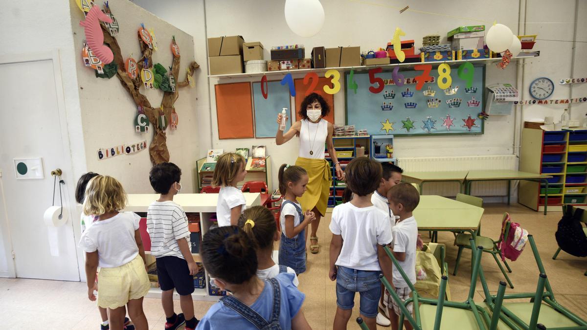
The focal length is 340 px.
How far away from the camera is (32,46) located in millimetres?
2998

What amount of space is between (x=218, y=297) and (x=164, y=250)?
3.00ft

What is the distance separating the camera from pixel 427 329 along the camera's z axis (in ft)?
4.62

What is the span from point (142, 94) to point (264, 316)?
11.4 feet

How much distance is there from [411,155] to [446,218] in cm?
258

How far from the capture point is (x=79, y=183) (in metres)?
2.29

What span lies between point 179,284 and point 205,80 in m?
4.11

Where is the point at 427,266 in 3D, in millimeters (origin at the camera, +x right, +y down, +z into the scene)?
(865, 658, 2168)

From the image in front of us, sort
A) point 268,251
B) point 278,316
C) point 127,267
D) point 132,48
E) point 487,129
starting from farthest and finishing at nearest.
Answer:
1. point 487,129
2. point 132,48
3. point 127,267
4. point 268,251
5. point 278,316

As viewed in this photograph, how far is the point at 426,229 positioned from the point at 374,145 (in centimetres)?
272

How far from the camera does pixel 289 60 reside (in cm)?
504

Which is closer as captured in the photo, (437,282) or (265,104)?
(437,282)

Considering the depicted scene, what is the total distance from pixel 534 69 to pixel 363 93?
260 cm

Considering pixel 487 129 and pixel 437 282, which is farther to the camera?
pixel 487 129

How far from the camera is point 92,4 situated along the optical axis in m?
3.05

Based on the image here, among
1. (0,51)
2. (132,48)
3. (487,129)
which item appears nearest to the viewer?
(0,51)

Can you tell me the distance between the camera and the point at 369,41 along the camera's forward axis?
5.27 m

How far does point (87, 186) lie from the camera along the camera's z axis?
76.8 inches

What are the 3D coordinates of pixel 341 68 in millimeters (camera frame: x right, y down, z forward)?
(714, -1442, 5016)

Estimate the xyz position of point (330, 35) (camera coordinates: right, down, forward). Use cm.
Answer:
(59, -206, 532)

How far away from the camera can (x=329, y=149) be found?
3.74m

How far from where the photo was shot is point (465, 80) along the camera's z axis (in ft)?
17.0

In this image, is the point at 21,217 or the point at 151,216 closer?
the point at 151,216
